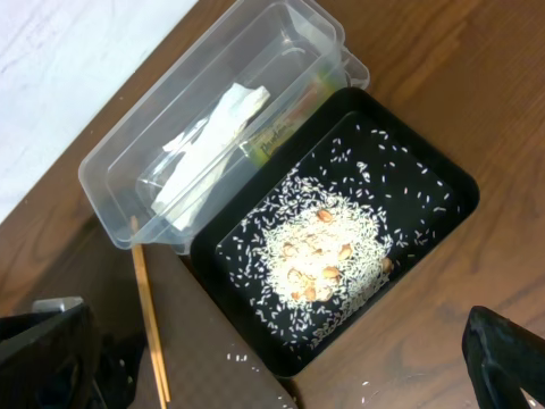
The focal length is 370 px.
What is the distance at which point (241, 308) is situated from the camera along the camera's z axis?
42.9cm

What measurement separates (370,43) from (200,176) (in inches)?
10.09

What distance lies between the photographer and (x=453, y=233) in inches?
14.33

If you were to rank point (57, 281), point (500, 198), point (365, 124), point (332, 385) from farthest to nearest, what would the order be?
1. point (57, 281)
2. point (365, 124)
3. point (332, 385)
4. point (500, 198)

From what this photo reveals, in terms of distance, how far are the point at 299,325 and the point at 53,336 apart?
348 millimetres

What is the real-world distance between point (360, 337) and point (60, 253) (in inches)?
17.70

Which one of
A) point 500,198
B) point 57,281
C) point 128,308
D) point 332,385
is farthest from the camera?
point 57,281

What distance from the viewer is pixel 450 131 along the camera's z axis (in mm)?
384

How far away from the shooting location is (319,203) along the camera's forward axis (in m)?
0.42

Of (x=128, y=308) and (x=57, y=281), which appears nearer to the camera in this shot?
(x=128, y=308)

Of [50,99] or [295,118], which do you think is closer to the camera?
[295,118]

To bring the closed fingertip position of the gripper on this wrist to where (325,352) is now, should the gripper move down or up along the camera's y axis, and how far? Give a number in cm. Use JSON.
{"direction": "down", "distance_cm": 12.2}

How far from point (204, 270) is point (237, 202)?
0.302 feet

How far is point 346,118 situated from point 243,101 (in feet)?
0.42

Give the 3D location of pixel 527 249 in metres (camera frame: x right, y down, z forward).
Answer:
(0.238, 0.042, 0.339)

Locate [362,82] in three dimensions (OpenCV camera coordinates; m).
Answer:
(0.104, -0.140, 0.421)

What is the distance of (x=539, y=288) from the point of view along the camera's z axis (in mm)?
329

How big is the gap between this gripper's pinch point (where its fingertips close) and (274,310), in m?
0.33

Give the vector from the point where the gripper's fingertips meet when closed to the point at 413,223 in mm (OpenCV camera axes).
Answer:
(145, -15, 284)

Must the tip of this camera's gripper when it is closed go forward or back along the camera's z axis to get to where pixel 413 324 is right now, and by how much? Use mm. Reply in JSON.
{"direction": "forward", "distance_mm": 267}

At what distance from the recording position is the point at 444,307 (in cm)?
35.5

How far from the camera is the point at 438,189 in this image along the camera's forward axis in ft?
1.23

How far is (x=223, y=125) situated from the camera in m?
0.47

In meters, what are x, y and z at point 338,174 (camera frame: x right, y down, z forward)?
(0.076, -0.034, 0.418)

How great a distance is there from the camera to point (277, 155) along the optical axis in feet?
1.38

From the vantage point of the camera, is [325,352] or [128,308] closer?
[325,352]

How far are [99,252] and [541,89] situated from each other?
0.57 m
